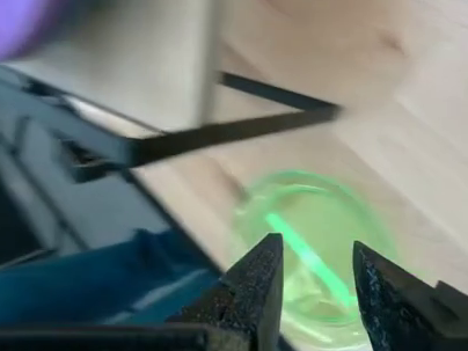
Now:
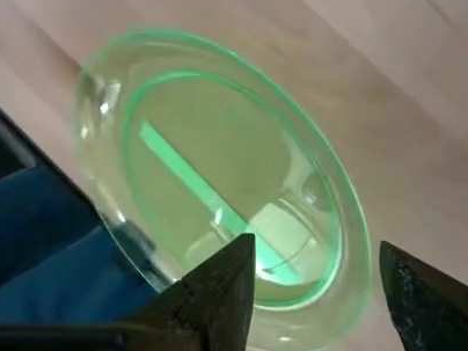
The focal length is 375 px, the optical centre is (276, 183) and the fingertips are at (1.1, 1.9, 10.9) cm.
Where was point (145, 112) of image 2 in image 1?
[276, 207]
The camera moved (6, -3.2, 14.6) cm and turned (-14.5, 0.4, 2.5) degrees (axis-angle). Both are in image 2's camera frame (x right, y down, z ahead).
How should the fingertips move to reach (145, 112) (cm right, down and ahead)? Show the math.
Same point in image 1: (276, 207)
Lens distortion: small
Without the rotation = (276, 207) rotated by (14.5, -0.4, -2.5) degrees = (272, 111)
Shift in x = 272 - 145 = 127 px
Pixels from centre = 272 - 276 = -4 px
Depth = (focal length × move right - pixels from centre × move ahead) / shift = (375 × 6 - (-4) × 14.6) / 127 = (2250 - (-58.4)) / 127 = 2308.4 / 127 = 18.2 cm
Right of the camera = (x - centre x) × depth / focal length = (145 - 276) × 18.2 / 375 = -6.4 cm
Down from the camera = (y - centre y) × depth / focal length = (112 - 183) × 18.2 / 375 = -3.4 cm
Offset = (right, down, depth) - fingertips = (-6.4, -3.4, 18.2) - (1.1, 1.9, 10.9) = (-7.5, -5.3, 7.3) cm
Is that point where the fingertips would close? no
